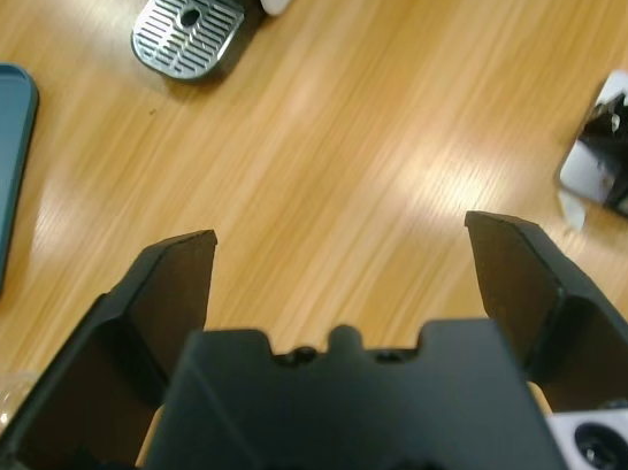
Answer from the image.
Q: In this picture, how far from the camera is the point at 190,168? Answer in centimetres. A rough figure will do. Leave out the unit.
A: 31
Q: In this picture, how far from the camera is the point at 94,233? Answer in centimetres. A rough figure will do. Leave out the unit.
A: 31
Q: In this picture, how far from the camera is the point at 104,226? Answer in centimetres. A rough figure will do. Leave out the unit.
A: 31
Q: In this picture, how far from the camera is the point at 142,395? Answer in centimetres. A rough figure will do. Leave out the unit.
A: 9
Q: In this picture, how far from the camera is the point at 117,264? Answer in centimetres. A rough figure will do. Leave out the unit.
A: 31
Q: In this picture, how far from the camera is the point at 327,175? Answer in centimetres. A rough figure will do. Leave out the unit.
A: 29
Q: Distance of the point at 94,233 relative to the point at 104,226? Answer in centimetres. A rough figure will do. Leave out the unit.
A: 1
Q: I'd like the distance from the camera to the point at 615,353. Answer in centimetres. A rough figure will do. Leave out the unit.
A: 6
